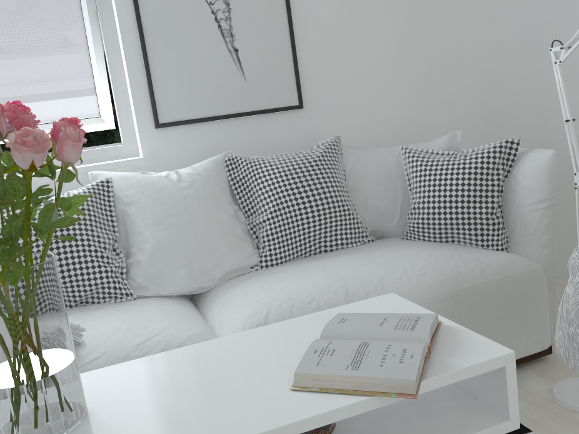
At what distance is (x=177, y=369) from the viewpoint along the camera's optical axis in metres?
1.18

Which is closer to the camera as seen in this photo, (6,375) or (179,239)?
(6,375)

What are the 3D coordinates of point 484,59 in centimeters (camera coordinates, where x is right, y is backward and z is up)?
(106, -305, 86)

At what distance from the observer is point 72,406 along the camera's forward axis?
0.98 meters

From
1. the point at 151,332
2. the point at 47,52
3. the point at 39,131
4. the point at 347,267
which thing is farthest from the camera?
the point at 47,52

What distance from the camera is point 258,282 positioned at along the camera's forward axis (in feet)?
6.36

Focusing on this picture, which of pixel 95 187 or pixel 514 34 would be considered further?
pixel 514 34

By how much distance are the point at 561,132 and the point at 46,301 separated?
255 cm

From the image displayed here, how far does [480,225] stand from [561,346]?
85cm

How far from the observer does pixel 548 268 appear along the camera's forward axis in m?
2.02

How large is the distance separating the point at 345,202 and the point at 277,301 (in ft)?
2.02

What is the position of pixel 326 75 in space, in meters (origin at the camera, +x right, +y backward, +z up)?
(0.18, -2.74, 0.70)

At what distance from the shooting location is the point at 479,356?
106cm

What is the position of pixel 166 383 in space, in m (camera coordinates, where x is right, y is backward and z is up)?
(-0.25, -1.12, -0.34)

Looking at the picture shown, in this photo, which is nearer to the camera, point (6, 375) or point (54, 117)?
point (6, 375)

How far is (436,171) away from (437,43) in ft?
3.68

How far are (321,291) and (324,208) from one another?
0.45 m

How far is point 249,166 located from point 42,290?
1.38 m

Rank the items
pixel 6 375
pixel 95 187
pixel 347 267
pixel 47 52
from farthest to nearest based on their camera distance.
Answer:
pixel 47 52 → pixel 95 187 → pixel 347 267 → pixel 6 375

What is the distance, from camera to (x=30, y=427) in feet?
3.05

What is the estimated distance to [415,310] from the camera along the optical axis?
4.36 feet

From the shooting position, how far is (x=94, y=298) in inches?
76.5

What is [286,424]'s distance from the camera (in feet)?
2.99
